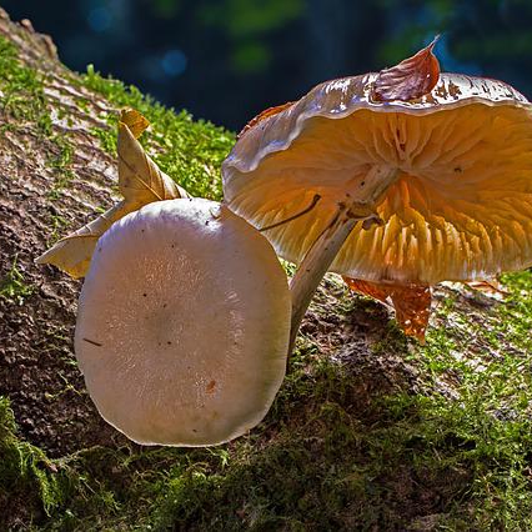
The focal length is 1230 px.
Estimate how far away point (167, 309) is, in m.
0.241
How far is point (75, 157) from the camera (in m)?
0.330
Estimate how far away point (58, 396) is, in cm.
28.0
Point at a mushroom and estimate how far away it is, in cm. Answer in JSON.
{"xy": [405, 182], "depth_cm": 27.5}
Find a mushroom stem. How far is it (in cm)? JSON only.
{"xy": [335, 241], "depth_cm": 26.3}
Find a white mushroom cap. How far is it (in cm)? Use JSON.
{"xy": [182, 324], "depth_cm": 24.0}
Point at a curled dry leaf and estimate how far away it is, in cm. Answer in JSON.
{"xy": [131, 190], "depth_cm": 26.6}
